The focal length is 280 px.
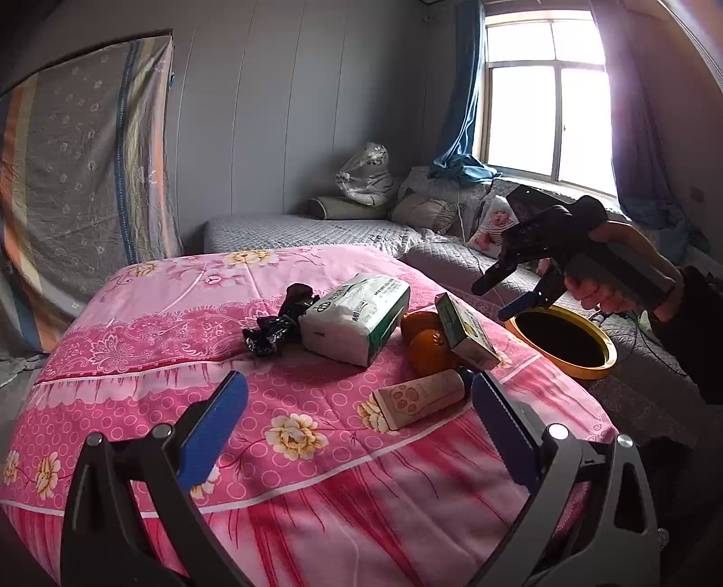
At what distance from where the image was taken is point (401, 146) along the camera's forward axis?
7.679 ft

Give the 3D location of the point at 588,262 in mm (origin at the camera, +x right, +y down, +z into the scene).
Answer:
(227, -31, 208)

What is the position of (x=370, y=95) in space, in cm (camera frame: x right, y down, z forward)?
(7.7, -171.6, 195.7)

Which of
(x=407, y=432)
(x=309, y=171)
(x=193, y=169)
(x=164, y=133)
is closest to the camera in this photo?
(x=407, y=432)

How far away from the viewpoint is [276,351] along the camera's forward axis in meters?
0.310

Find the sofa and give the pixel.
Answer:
[316, 227]

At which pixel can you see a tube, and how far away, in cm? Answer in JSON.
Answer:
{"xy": [423, 398], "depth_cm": 24.3}

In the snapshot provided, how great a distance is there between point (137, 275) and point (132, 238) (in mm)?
891

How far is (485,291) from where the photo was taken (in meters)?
0.277

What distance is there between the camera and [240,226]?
148.3 cm

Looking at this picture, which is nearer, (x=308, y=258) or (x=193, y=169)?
(x=308, y=258)

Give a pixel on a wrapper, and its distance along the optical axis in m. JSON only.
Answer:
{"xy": [278, 327], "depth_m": 0.300}

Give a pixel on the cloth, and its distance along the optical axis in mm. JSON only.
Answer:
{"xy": [149, 324], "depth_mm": 319}

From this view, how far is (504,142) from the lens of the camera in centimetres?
189.2

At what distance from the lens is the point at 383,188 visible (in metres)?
2.114

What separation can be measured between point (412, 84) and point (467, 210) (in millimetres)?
1522

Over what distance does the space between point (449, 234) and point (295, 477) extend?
5.947ft

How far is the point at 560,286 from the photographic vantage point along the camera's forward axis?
0.282 m

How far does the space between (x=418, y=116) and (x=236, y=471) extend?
9.577 feet

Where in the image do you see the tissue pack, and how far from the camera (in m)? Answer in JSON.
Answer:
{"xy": [357, 315], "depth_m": 0.301}

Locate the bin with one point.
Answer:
[588, 368]

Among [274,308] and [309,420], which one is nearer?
[309,420]

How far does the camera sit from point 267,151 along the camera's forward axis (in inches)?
68.59
